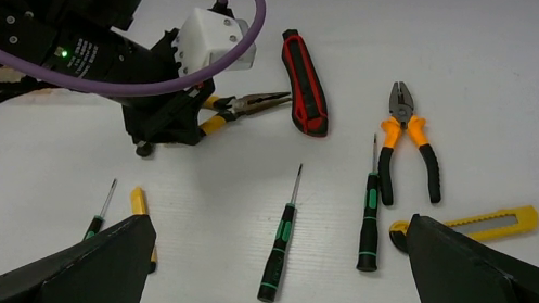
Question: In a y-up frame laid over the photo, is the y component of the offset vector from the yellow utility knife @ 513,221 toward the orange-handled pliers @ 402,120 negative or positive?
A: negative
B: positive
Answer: B

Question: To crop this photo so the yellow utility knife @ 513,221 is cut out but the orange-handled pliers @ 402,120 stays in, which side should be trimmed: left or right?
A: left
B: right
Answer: B

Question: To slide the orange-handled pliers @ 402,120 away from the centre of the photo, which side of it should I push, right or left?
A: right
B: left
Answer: B

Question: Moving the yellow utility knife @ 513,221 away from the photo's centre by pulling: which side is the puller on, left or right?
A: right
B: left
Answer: A

